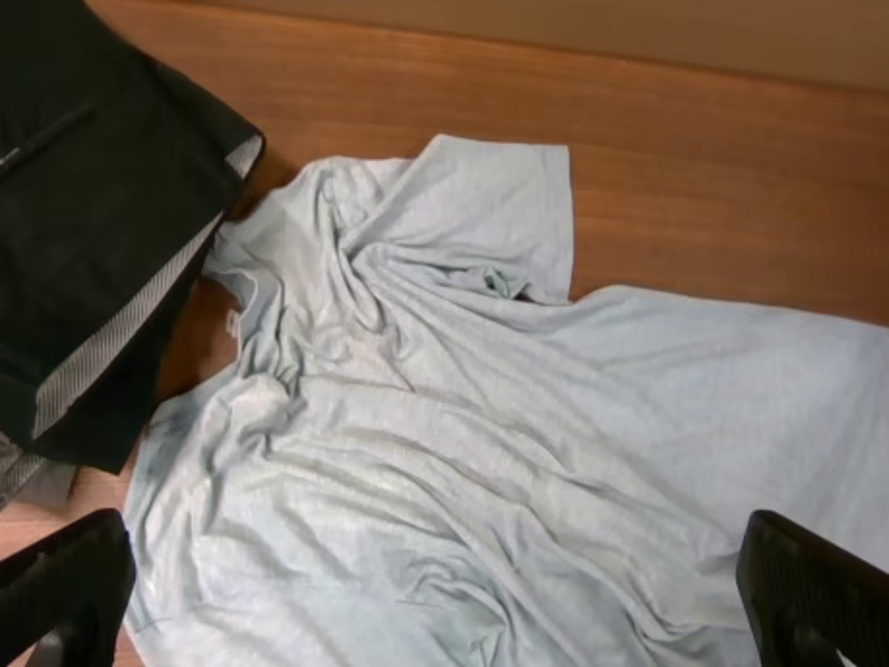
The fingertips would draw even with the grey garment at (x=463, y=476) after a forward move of 11 inches.
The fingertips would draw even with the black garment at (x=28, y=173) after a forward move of 11 inches.
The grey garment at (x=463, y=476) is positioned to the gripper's right.
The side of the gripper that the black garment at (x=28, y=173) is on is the left.
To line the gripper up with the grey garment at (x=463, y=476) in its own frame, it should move 1 inch to the right and 9 inches down.
